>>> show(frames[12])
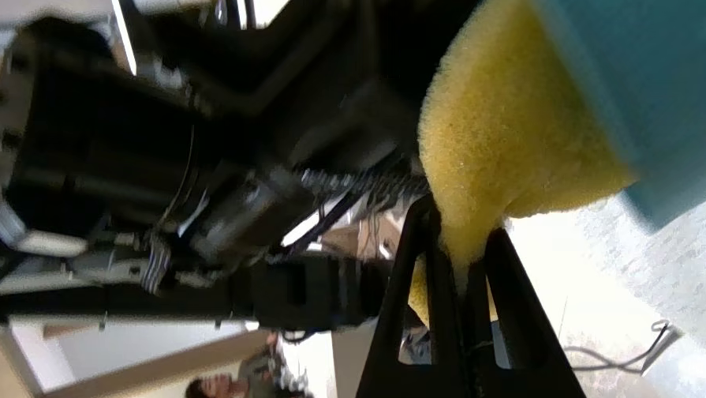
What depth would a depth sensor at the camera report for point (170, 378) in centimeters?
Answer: 427.1 centimeters.
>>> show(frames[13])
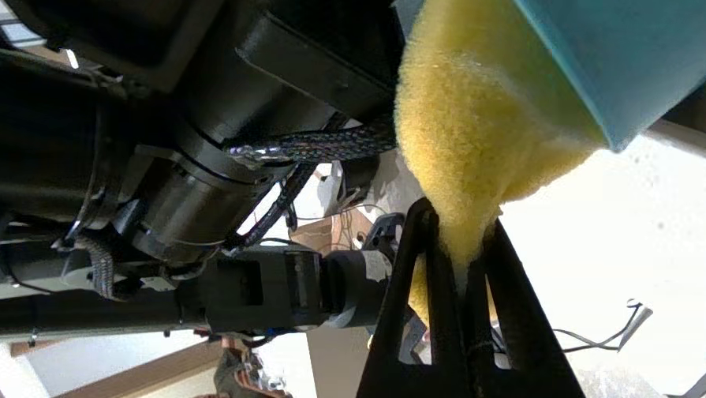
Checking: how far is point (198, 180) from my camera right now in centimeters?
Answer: 17.1 centimeters.
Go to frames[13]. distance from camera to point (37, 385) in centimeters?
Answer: 430.6 centimeters.
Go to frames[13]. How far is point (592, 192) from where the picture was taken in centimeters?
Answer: 31.8 centimeters.
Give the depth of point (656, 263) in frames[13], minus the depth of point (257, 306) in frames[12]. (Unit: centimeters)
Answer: -19.8 centimeters.
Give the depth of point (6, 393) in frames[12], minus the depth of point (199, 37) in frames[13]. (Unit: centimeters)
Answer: 371.7 centimeters.
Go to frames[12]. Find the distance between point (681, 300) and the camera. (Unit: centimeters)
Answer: 28.6 centimeters.
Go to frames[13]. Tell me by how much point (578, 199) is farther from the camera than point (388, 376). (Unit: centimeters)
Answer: 25.0 centimeters.
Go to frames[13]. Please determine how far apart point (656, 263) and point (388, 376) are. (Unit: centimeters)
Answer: 26.6 centimeters.
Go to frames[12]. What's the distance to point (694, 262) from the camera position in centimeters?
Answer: 27.5 centimeters.
